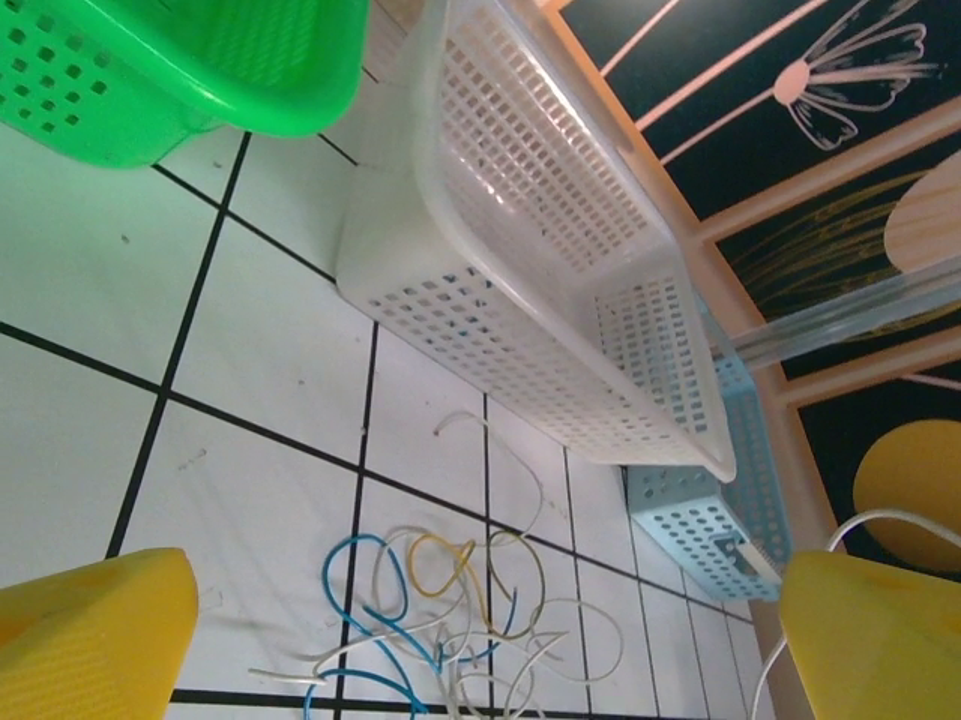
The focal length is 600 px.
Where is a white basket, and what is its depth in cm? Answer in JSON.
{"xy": [551, 278], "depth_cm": 55.6}
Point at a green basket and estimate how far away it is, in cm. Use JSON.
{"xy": [108, 81], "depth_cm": 18.3}
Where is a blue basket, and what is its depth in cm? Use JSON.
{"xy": [726, 533], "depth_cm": 49.4}
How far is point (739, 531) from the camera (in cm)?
48.0
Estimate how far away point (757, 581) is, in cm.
54.0
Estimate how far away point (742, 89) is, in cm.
55.4
